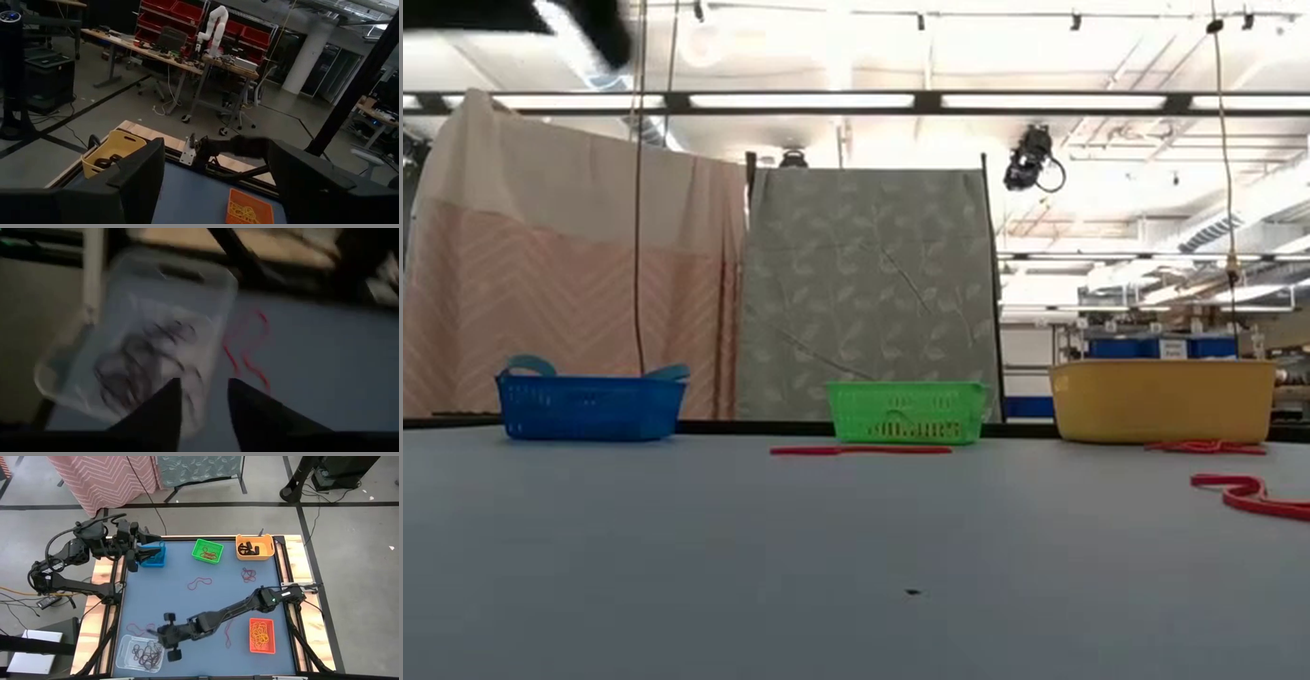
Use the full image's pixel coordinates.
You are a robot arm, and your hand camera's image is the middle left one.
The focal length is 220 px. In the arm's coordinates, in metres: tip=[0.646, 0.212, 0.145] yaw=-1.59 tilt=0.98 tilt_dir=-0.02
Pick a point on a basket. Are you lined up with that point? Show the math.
Basket: at (138, 308)
Spot straight below the gripper: (195, 446)
Offset right in the image ~ -0.081 m
Offset up in the image ~ 0.182 m
Image right, in the arm's axes = (cos(yaw), sin(yaw)) = (cos(-1.59), sin(-1.59)) = (-0.019, -1.000)
Image up, in the arm's axes = (-sin(yaw), cos(yaw)) = (1.000, -0.019)
Move = offset right * image right + offset up * image up = -0.081 * (-0.019, -1.000) + 0.182 * (1.000, -0.019) = (0.184, 0.078) m
Goal = tip + move = (0.646, 0.212) + (0.184, 0.078) = (0.830, 0.290) m
Distance to move = sqrt(0.184**2 + 0.078**2) = 0.200 m
Lined up (within 0.02 m)? 0.200 >= 0.02, so no
